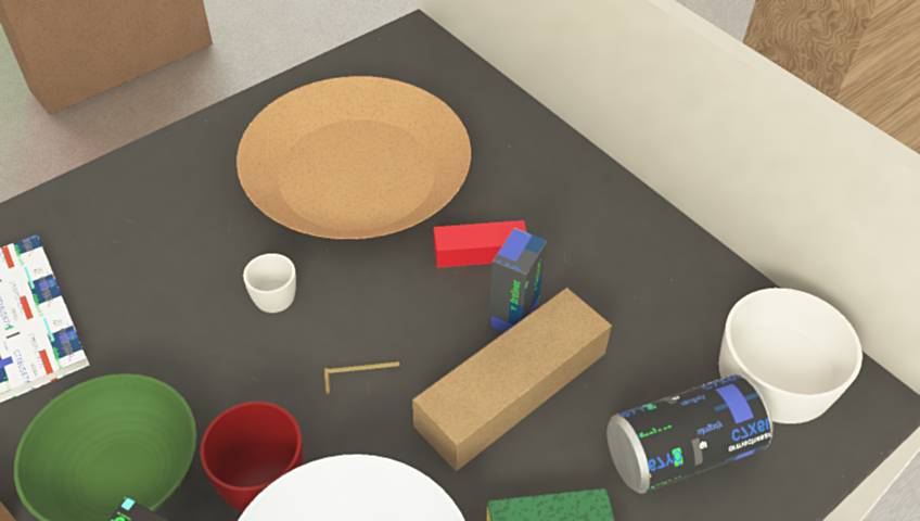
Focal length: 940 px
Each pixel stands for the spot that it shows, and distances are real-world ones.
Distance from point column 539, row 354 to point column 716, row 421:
6.2 inches
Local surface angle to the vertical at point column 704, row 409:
89°
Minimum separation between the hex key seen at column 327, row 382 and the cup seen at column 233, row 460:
2.4 inches
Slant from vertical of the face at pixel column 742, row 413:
68°
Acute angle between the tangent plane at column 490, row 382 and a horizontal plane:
0°
